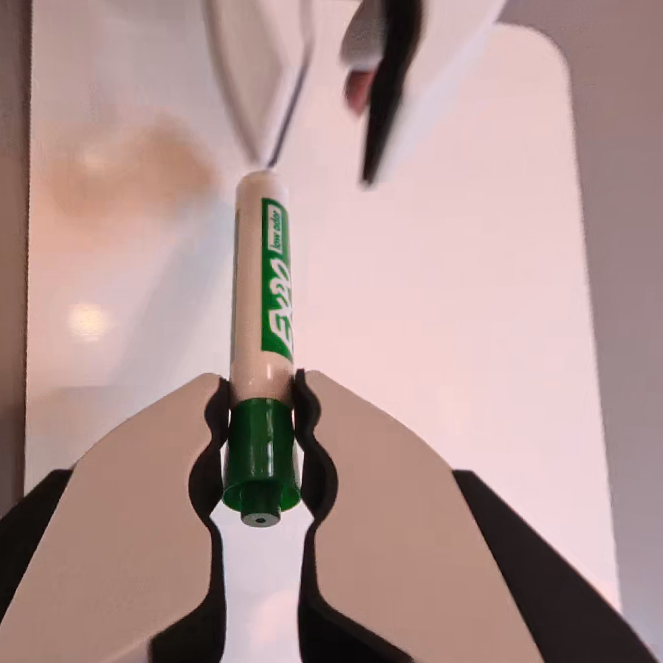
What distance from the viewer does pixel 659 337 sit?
0.268 meters

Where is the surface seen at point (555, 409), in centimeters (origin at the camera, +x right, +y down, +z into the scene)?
(9.2, 3.6, 24.0)

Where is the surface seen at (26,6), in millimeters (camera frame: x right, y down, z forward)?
(-116, -119, 213)

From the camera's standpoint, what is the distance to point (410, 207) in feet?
0.798

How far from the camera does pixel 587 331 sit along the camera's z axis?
0.840 feet

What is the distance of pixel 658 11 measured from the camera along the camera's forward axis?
32.0 centimetres

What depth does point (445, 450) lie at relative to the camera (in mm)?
219

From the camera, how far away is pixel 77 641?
2.28 inches

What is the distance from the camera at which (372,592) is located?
0.228 ft

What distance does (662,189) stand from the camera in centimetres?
29.1

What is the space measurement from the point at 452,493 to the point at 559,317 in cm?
18.3

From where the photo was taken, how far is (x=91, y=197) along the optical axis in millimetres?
200

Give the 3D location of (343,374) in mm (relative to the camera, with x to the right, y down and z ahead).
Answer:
(3, 19, 213)
